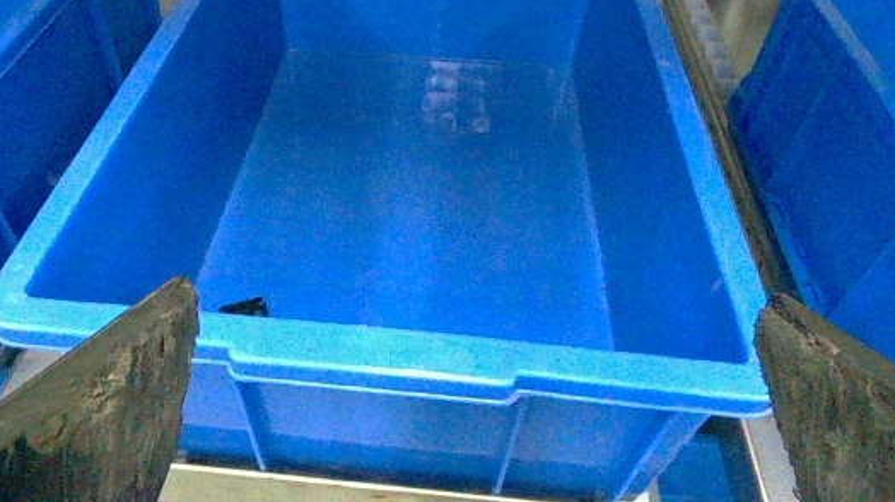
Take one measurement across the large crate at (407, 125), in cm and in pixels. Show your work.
True span ≈ 35.0 cm
Edge pixels: (74, 165), (735, 217)
Span in the image = √((735 - 74)² + (217 - 165)²) = 663 px
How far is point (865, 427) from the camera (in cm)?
7.8
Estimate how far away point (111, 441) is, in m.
0.08
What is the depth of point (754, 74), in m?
0.62
